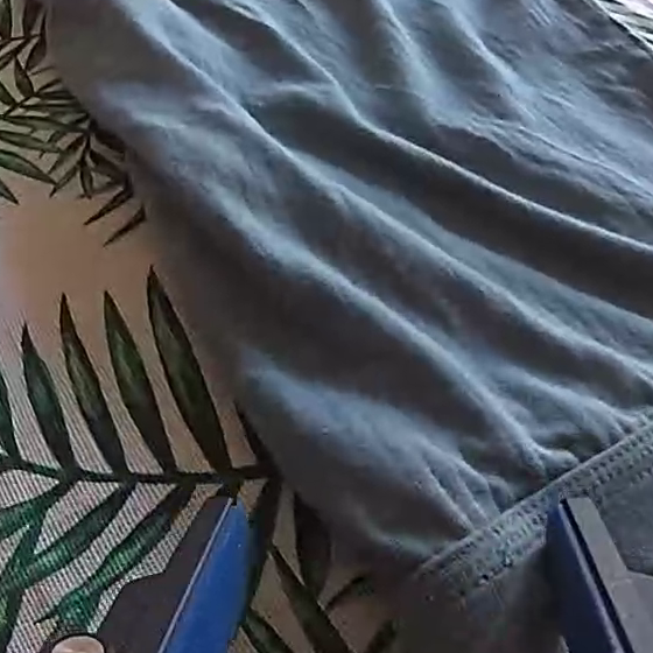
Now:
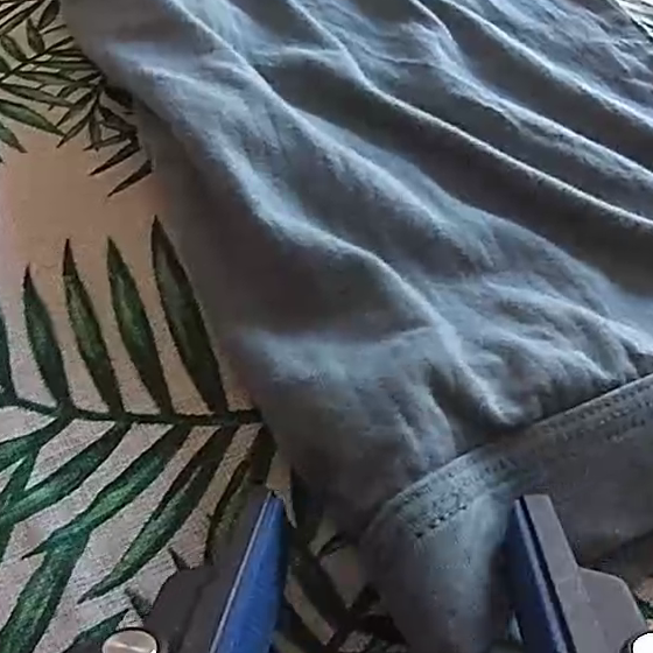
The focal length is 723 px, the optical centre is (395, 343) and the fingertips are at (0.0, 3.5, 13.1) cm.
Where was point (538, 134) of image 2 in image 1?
[533, 162]
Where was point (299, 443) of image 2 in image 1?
[325, 500]
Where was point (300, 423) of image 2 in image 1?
[327, 480]
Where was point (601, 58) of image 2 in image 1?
[593, 78]
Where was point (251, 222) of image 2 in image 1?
[250, 271]
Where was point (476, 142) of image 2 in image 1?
[473, 177]
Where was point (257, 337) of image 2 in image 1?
[266, 390]
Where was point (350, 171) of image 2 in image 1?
[348, 213]
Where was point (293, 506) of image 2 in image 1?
[298, 560]
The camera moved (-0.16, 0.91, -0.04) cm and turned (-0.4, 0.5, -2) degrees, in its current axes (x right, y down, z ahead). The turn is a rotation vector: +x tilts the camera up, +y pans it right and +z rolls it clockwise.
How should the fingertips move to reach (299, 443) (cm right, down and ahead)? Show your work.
Same point in image 1: (325, 500)
Lens distortion: small
Corrected for the turn = (325, 500) rotated by (0.4, -0.5, 2) degrees = (313, 492)
Shift in y = 492 - 443 = 49 px
Pixels from centre = 492 - 343 = 149 px
Depth = (focal length * move down - pixels from centre * move ahead) / shift = (723 * 0.91 - 149 * (-0.04)) / 49 = (657.93 - (-5.96)) / 49 = 663.89 / 49 = 13.5 cm
Right of the camera = (x - centre x) * depth / focal length = (299 - 395) * 13.5 / 723 = -1.8 cm
Down from the camera = (y - centre y) * depth / focal length = (443 - 343) * 13.5 / 723 = 1.9 cm
Offset = (right, down, depth) - fingertips = (-1.8, 1.9, 13.5) - (0.0, 3.5, 13.1) = (-1.8, -1.6, 0.4) cm
Between the fingers? maybe
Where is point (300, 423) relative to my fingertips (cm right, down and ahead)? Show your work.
Same point in image 1: (327, 480)
Lens distortion: small
Corrected for the turn = (327, 480) rotated by (0.4, -0.5, 2) degrees = (316, 472)
Shift in y = 472 - 423 = 49 px
Pixels from centre = 472 - 343 = 129 px
Depth = (focal length * move down - pixels from centre * move ahead) / shift = (723 * 0.91 - 129 * (-0.04)) / 49 = (657.93 - (-5.16)) / 49 = 663.09 / 49 = 13.5 cm
Right of the camera = (x - centre x) * depth / focal length = (300 - 395) * 13.5 / 723 = -1.8 cm
Down from the camera = (y - centre y) * depth / focal length = (423 - 343) * 13.5 / 723 = 1.5 cm
Offset = (right, down, depth) - fingertips = (-1.8, 1.5, 13.5) - (0.0, 3.5, 13.1) = (-1.8, -2.0, 0.4) cm
Between the fingers? maybe
